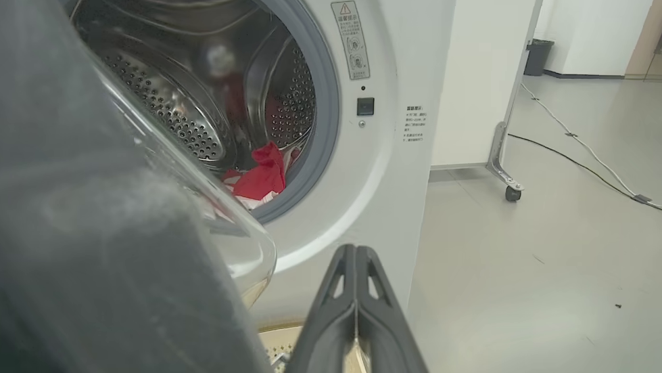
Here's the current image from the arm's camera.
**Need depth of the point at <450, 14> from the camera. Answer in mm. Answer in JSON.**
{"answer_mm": 362}

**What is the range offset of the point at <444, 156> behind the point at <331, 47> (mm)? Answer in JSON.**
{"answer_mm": 828}

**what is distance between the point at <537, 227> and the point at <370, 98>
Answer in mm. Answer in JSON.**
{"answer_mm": 889}

